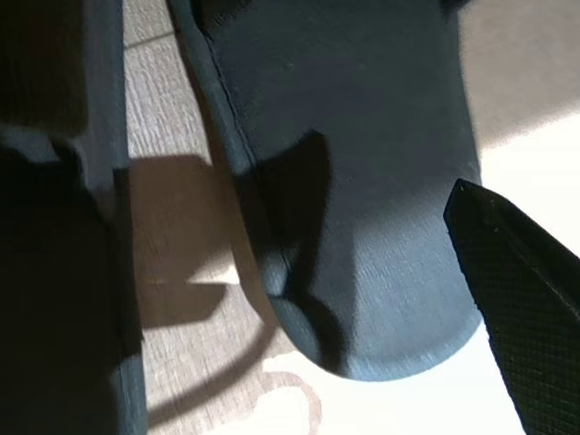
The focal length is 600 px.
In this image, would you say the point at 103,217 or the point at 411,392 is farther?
the point at 411,392

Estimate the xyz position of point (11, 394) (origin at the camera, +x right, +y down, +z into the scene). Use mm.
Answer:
(-80, 51, 160)

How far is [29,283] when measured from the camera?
0.511 feet

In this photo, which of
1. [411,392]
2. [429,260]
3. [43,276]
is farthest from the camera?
[411,392]

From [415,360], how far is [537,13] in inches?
5.50

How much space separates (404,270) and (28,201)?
0.368ft

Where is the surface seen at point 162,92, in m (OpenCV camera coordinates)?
(-0.038, -0.037, 0.171)

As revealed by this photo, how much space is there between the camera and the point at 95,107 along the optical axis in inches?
6.10

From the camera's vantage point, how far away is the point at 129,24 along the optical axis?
16.2 cm

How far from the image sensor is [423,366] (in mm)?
195

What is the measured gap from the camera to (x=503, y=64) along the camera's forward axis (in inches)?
9.33

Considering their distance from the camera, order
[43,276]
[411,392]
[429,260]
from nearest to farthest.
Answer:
[43,276], [429,260], [411,392]

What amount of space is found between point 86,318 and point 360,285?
81 mm

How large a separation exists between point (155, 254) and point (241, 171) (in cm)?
3.7

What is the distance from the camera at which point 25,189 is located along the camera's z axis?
0.15 m

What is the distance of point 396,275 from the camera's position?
18.7cm

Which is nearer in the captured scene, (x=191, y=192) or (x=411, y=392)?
(x=191, y=192)

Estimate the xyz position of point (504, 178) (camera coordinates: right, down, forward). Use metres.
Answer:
(0.080, -0.015, 0.248)

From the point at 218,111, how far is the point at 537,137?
5.62 inches

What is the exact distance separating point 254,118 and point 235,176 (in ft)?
0.06

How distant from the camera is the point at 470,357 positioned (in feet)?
0.84

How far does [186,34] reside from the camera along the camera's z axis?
168 millimetres

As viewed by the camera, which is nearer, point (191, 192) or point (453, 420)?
point (191, 192)
